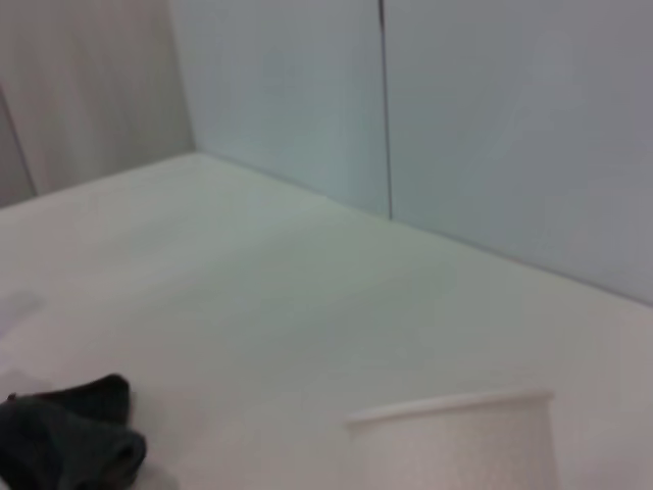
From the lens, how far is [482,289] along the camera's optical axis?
0.460 meters

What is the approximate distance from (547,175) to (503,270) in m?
0.081

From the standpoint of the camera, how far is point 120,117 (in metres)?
1.264

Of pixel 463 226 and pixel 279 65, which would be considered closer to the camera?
pixel 463 226

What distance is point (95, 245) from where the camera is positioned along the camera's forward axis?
23.70 inches

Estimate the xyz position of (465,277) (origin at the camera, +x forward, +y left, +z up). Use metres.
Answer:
(0.477, -0.102, -0.023)

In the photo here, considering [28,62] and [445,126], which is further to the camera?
[28,62]

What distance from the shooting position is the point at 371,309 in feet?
1.474

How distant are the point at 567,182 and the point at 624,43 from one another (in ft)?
0.325

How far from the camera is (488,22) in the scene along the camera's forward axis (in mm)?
435

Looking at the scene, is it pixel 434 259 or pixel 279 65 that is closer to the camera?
pixel 434 259

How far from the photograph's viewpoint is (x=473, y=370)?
377 millimetres

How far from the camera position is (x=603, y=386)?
0.355m

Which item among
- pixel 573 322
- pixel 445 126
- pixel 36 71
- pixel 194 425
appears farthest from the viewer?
pixel 36 71

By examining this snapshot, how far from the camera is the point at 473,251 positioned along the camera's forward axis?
0.512 m

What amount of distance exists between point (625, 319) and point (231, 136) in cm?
52.2

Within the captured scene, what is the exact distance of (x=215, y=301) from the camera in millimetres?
484

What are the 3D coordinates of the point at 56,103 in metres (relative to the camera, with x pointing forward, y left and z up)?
(1.397, 0.619, 0.321)

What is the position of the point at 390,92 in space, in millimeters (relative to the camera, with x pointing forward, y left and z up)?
(532, -49, 133)

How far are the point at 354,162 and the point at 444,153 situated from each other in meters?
0.118

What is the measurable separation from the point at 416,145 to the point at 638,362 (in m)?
0.249

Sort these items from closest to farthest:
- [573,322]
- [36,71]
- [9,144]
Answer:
[573,322], [36,71], [9,144]

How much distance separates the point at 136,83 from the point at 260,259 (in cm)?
77.4
